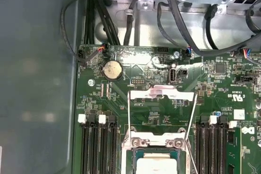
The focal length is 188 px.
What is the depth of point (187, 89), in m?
0.212
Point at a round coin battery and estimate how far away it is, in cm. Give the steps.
Position in the image: (112, 69)
Edge pixels: (112, 60), (112, 81)
Span in pixels = 81 − 60 = 21 px
True span ≈ 2.2 cm
Depth = focal length × true span / span in pixels = 188 × 2.2 / 21 = 19.7 cm
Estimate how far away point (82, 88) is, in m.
0.207
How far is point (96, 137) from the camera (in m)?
0.201
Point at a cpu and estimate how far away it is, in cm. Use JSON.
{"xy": [156, 162], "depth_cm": 19.8}
